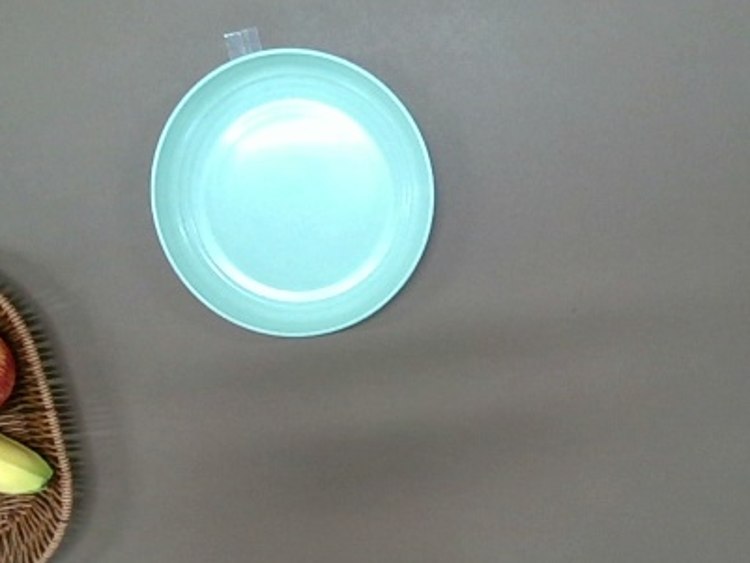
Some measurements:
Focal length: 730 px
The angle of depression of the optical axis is 83 degrees.
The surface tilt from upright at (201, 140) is 69 degrees.
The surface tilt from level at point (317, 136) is 0 degrees.
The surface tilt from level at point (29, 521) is 27 degrees.
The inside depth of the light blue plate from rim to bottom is 2 cm.
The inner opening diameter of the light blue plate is 18 cm.
